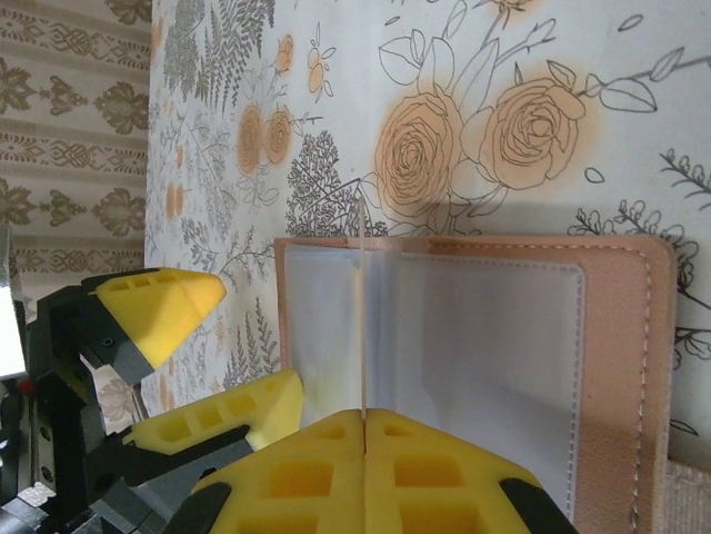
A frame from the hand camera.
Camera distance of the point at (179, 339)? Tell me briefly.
Estimated at 24.8cm.

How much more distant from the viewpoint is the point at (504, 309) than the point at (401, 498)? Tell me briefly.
4.5cm farther.

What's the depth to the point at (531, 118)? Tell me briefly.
10.3cm.

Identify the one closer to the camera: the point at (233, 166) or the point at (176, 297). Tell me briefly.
The point at (176, 297) is closer to the camera.

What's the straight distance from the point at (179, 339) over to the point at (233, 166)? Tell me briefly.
Roughly 11.2cm in a straight line.

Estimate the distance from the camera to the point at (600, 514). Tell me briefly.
Approximately 8.7cm.

